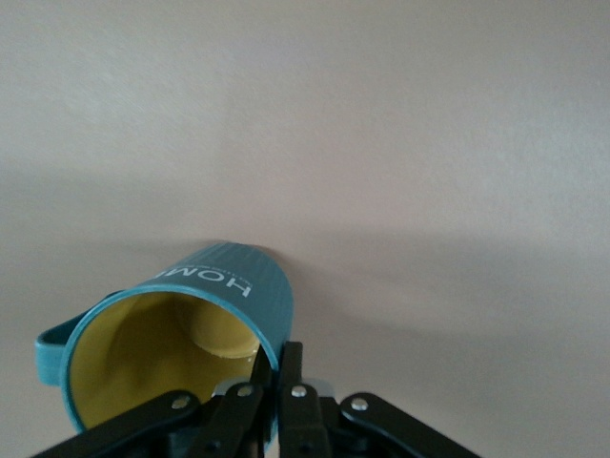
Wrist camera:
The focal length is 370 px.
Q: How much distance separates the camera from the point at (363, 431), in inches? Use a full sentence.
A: The estimated depth of the point at (363, 431) from the camera is 4 inches.
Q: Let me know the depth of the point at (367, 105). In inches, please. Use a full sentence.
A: From the viewpoint of this photo, the point at (367, 105) is 9 inches away.
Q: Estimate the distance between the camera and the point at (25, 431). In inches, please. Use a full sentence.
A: Seen from the camera, the point at (25, 431) lies at a depth of 10 inches.
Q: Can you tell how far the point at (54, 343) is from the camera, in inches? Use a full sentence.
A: Along the camera's viewing axis, the point at (54, 343) is 6 inches out.
